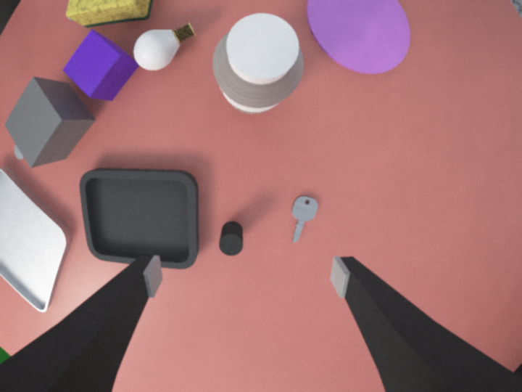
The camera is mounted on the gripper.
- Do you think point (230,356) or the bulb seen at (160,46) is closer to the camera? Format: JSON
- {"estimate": "bulb seen at (160,46)"}
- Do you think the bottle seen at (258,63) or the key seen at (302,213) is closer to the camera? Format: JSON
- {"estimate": "bottle"}
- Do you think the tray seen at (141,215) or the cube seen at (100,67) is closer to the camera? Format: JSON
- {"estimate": "cube"}
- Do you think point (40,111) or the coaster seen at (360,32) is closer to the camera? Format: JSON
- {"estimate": "point (40,111)"}
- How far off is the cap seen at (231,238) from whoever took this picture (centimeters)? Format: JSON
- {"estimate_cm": 19.1}
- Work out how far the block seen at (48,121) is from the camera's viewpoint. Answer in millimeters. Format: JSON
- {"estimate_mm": 138}
